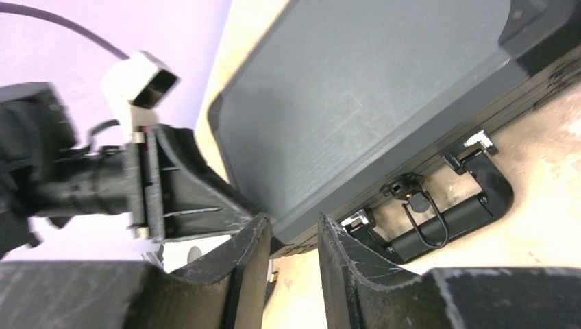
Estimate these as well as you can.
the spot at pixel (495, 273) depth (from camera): 3 centimetres.
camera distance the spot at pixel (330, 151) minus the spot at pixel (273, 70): -6 centimetres.
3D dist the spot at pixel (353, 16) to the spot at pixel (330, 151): 11 centimetres.
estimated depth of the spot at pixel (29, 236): 24 centimetres.
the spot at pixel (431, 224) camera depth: 26 centimetres.
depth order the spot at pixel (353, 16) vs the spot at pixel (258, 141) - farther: The spot at pixel (258, 141).
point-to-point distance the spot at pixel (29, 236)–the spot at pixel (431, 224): 34 centimetres.
